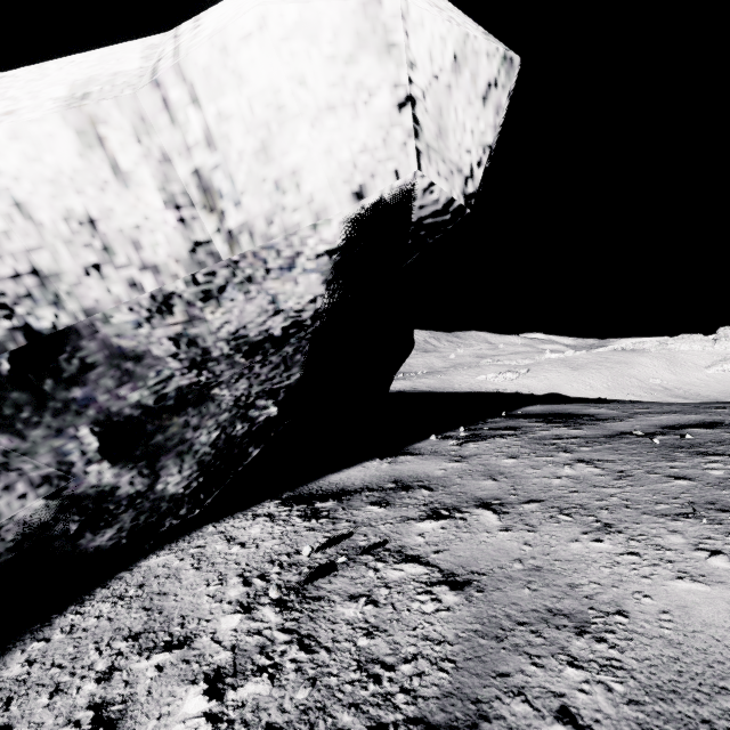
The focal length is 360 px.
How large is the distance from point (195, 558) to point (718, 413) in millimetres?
4159

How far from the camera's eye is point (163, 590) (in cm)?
153

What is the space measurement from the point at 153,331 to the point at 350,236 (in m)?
0.79

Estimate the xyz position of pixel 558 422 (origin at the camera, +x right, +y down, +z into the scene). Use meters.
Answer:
(1.88, 0.56, 3.55)

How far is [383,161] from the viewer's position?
1130 millimetres

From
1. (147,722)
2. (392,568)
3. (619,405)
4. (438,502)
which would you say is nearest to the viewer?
(147,722)

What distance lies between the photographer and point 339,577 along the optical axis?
139 centimetres

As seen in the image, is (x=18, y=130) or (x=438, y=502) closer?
(x=18, y=130)

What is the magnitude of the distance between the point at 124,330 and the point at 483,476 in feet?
6.53

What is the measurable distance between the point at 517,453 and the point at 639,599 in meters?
1.65

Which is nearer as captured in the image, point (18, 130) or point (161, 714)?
point (161, 714)

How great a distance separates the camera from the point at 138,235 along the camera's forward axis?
114cm

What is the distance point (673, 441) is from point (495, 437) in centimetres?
123

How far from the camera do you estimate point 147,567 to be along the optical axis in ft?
5.79

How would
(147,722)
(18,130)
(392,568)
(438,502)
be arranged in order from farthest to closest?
(438,502), (392,568), (18,130), (147,722)

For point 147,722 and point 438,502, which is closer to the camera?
point 147,722

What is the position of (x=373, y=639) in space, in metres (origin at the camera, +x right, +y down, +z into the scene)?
(0.02, 0.79, 1.05)

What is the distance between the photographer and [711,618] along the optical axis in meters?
0.92

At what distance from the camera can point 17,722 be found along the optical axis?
3.24 feet

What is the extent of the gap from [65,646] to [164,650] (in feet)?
1.42

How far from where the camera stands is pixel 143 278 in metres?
1.19

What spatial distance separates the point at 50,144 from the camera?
103 cm

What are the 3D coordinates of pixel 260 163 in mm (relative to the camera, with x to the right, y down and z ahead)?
(-317, -611, 1107)
